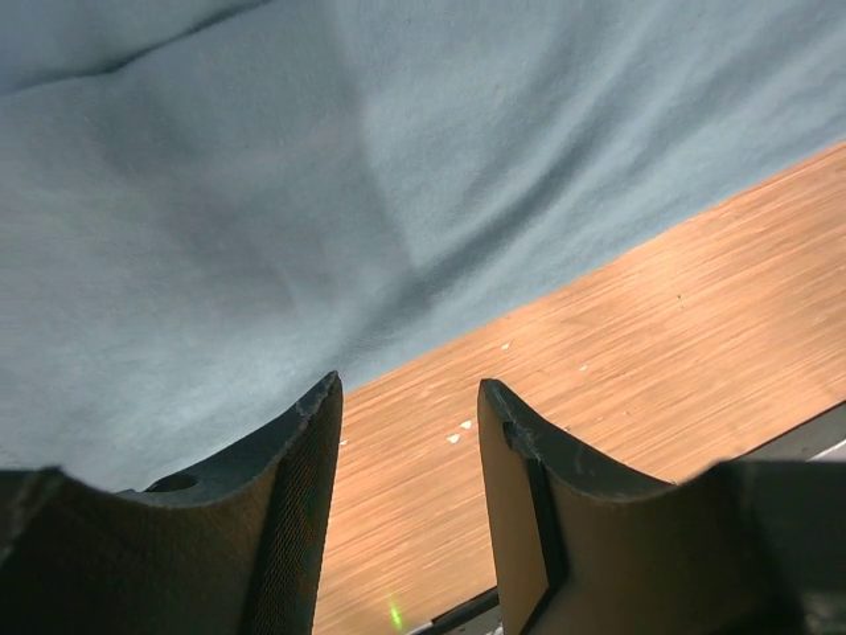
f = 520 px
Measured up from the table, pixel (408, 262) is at 0 centimeters.
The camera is 13 centimeters above the table.
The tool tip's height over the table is 4 centimeters.
